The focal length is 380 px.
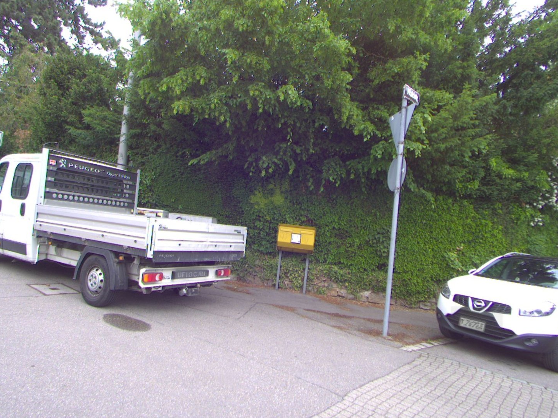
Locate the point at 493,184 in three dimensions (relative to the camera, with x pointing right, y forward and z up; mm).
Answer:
(4968, 9217, 546)

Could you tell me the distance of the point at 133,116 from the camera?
9.83 meters

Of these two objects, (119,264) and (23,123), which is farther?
(23,123)

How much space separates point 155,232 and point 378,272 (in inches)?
236

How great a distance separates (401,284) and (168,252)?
6077 millimetres

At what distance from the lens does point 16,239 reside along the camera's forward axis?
6.41 meters

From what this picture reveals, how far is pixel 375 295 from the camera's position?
912cm

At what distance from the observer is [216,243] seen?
578cm

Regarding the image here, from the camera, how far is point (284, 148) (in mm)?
7860

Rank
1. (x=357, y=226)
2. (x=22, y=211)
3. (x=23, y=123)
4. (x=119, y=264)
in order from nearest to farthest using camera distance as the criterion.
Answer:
(x=119, y=264)
(x=22, y=211)
(x=357, y=226)
(x=23, y=123)

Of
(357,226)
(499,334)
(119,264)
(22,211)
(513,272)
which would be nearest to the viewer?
(119,264)

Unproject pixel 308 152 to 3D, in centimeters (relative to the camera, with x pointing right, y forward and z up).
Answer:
(64, 844, 118)

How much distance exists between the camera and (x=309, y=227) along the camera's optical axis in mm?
8595

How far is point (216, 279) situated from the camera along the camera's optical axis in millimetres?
6284

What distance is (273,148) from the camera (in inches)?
331

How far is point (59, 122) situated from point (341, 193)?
8072 mm

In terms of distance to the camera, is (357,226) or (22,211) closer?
(22,211)

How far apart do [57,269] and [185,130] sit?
3936 millimetres

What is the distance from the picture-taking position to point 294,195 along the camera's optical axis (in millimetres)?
9023

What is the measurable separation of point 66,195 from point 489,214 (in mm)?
9287

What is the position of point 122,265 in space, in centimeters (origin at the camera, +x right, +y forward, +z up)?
(-219, 520, -76)

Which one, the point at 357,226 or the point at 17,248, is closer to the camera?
the point at 17,248

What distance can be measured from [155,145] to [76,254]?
4145 millimetres
